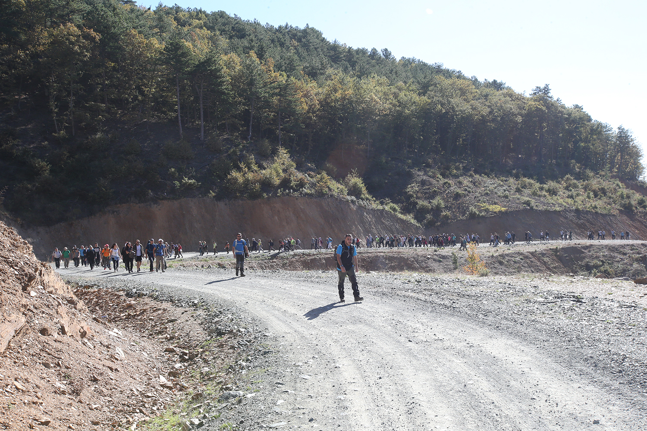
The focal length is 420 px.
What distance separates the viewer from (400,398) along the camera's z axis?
19.4ft

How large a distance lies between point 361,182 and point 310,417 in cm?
5392

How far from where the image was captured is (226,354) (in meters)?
8.89

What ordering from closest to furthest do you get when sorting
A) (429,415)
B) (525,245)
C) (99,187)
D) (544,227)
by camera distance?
(429,415) → (99,187) → (525,245) → (544,227)

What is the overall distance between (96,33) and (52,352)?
5212 cm

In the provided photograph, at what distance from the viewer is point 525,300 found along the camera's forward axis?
12953 millimetres

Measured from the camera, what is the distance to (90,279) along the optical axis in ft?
67.2

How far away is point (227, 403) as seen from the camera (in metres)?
6.39

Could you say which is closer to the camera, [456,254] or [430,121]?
[456,254]

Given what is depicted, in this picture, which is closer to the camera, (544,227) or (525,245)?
(525,245)

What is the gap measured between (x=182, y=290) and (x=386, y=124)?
5844 centimetres

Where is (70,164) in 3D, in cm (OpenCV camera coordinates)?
(-2521, -505, 4216)

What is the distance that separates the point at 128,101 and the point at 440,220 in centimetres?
4396

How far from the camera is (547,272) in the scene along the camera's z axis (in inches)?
1679

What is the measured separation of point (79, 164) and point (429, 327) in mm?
43276

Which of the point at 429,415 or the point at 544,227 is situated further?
the point at 544,227

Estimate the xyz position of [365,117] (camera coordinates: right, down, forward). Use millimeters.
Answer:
(6592, -15609, 67000)

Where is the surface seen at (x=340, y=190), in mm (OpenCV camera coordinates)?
(2235, -3228, 54125)

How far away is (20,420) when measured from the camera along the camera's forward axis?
4.89 metres

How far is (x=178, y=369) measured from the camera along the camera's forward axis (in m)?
8.60

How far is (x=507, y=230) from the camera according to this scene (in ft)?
198

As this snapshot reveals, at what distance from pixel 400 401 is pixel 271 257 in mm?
29764

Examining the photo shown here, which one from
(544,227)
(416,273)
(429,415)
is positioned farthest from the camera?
(544,227)
